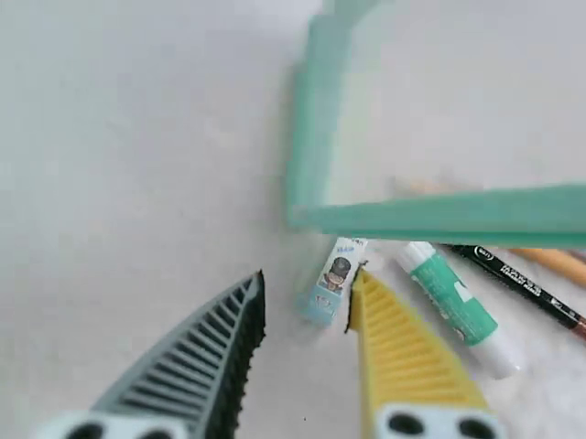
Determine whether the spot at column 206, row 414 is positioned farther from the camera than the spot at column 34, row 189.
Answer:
Nope
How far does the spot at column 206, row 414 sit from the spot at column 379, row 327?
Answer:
Around 2 inches
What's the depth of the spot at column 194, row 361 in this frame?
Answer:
Around 4 inches
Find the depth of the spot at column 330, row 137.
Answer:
Around 11 inches
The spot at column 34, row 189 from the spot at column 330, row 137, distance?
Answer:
Around 7 inches
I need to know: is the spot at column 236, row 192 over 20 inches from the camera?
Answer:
Nope
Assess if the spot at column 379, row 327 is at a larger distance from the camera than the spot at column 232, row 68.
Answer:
Nope
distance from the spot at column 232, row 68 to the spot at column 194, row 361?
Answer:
Around 9 inches
